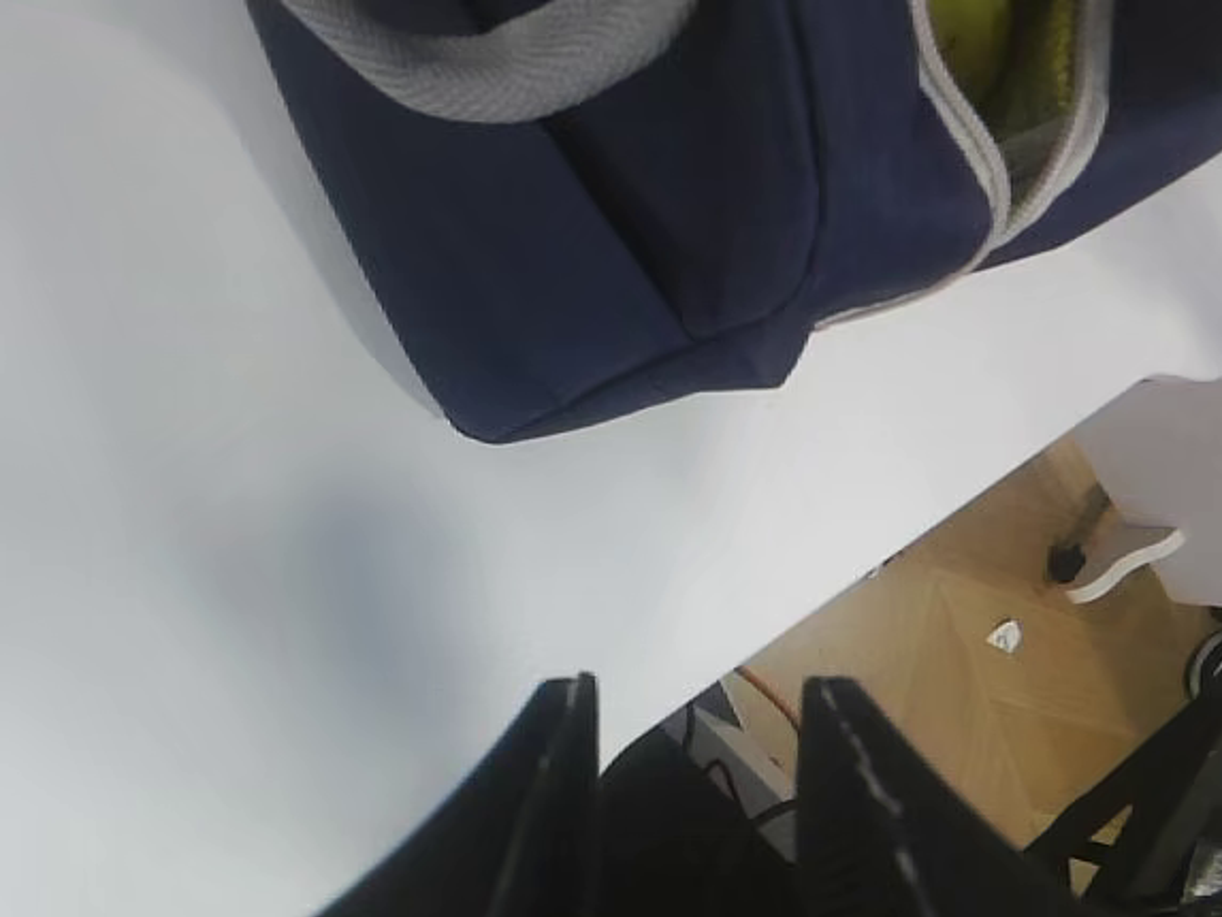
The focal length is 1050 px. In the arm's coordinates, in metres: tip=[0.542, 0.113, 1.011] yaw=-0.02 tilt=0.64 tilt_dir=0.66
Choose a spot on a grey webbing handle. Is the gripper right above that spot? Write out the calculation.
Grey webbing handle: at (566, 52)
Going straight down, the gripper lands at: (317, 590)
Gap right in the image ~ 0.006 m
Gap up in the image ~ 0.102 m
Image right, in the arm's axes = (cos(yaw), sin(yaw)) = (cos(-0.02), sin(-0.02)) = (1.000, -0.020)
Image up, in the arm's axes = (-sin(yaw), cos(yaw)) = (0.020, 1.000)
Move = gap right * image right + gap up * image up = 0.006 * (1.000, -0.020) + 0.102 * (0.020, 1.000) = (0.008, 0.102) m
Goal = tip + move = (0.542, 0.113) + (0.008, 0.102) = (0.550, 0.215) m
Distance to move = sqrt(0.008**2 + 0.102**2) = 0.102 m
Lined up (within 0.02 m)? 0.102 >= 0.02, so no
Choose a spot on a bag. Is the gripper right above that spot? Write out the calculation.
Bag: at (608, 203)
Going straight down, the gripper lands at: (317, 590)
Gap right in the image ~ 0.027 m
Gap up in the image ~ 0.087 m
Image right, in the arm's axes = (cos(yaw), sin(yaw)) = (cos(-0.02), sin(-0.02)) = (1.000, -0.020)
Image up, in the arm's axes = (-sin(yaw), cos(yaw)) = (0.020, 1.000)
Move = gap right * image right + gap up * image up = 0.027 * (1.000, -0.020) + 0.087 * (0.020, 1.000) = (0.029, 0.086) m
Goal = tip + move = (0.542, 0.113) + (0.029, 0.086) = (0.571, 0.199) m
Distance to move = sqrt(0.029**2 + 0.086**2) = 0.091 m
Lined up (within 0.02 m)? 0.091 >= 0.02, so no
